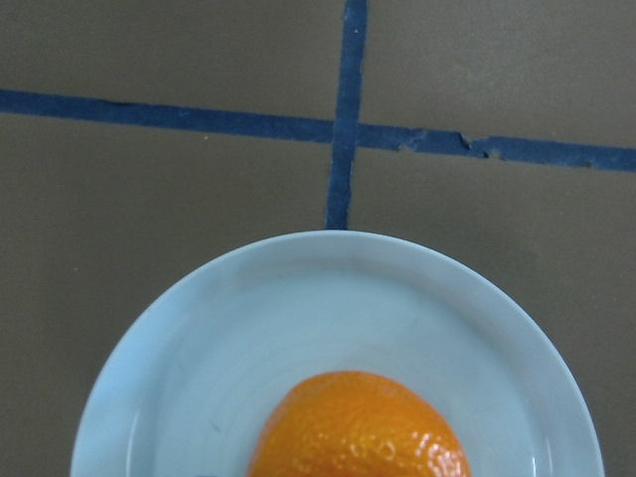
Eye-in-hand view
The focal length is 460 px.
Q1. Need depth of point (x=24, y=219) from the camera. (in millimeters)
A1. 190 millimeters

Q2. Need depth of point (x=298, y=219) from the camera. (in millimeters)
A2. 186 millimeters

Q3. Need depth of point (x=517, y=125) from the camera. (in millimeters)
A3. 187 millimeters

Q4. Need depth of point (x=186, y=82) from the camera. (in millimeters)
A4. 192 millimeters

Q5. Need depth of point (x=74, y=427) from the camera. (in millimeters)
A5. 184 millimeters

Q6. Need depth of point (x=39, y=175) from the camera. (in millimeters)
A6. 191 millimeters

